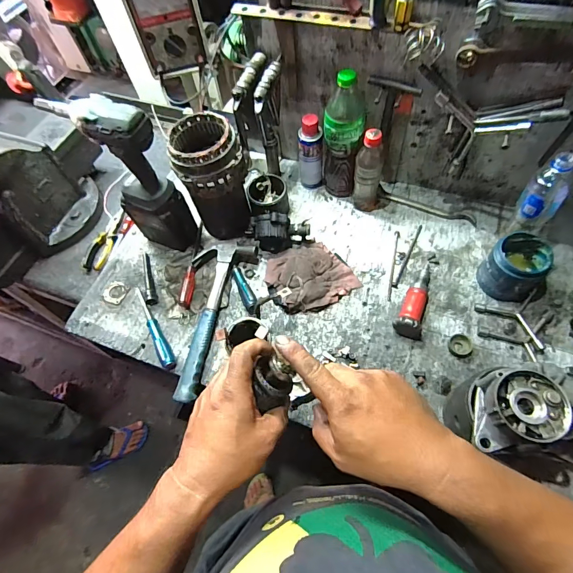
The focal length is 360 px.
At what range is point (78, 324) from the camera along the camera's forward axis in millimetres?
751

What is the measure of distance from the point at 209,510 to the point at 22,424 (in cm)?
96.3

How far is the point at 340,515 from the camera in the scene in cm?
34.4

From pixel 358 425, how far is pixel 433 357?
0.399 m

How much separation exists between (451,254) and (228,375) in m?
0.575

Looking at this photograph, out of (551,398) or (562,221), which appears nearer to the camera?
(551,398)

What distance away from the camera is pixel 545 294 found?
695 millimetres

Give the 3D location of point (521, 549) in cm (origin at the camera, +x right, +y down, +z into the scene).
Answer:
(18.5, 20.7, 28.4)

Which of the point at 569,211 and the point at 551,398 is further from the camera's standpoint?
the point at 569,211

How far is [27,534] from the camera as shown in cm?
138.1

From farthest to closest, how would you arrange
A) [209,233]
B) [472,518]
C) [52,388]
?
[52,388] → [209,233] → [472,518]

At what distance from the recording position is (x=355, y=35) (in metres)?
0.601

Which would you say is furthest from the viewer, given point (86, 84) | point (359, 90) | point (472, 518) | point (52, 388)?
point (52, 388)

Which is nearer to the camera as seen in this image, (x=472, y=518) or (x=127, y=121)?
(x=472, y=518)

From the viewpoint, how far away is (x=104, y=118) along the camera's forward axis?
1.747 ft

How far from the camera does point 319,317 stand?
2.325 feet

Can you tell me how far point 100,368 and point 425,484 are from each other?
1643 millimetres

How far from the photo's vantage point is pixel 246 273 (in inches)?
30.12

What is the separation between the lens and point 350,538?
0.308 m

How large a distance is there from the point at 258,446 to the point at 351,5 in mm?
627

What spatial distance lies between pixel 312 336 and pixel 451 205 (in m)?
0.438

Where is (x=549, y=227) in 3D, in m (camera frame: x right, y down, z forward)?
(0.548, -0.124, 0.753)

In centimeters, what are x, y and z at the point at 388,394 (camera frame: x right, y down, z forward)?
(9.3, 9.8, 32.7)
